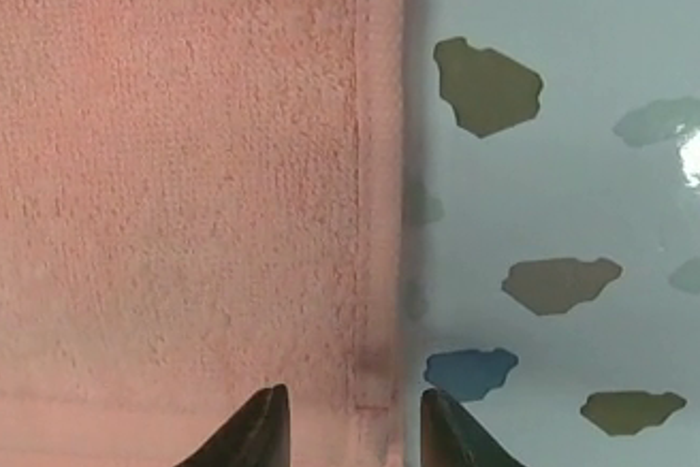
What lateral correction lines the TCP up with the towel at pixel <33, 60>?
left 61 millimeters
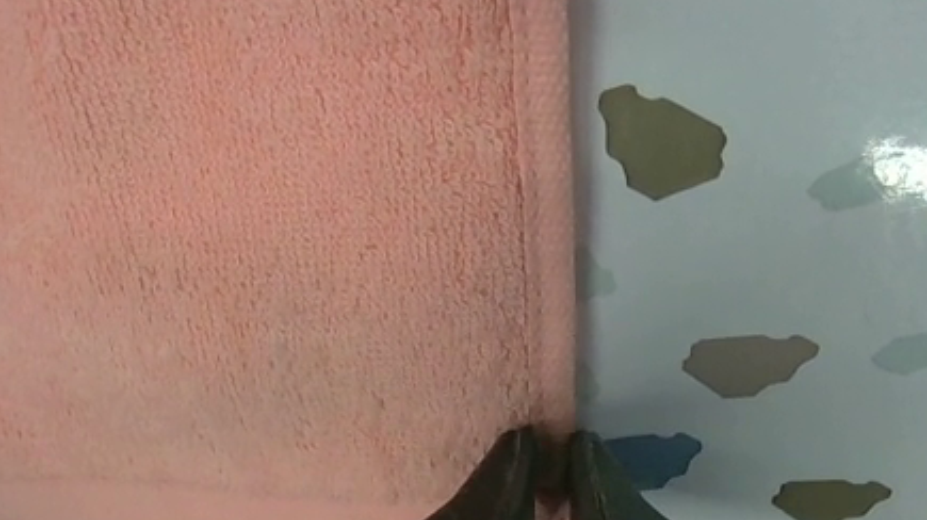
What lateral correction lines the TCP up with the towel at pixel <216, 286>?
left 59 millimeters
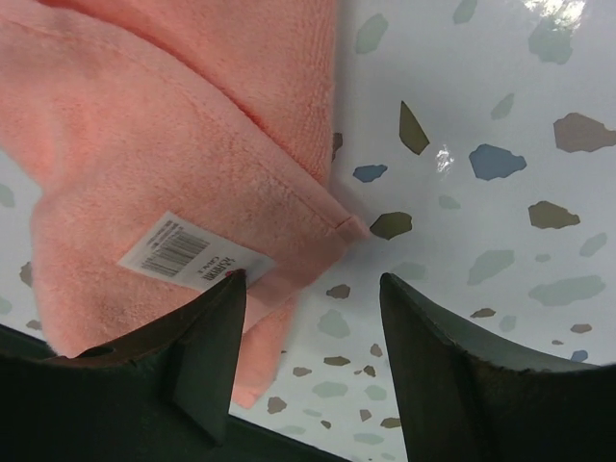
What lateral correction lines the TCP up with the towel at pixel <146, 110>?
left 56 millimeters
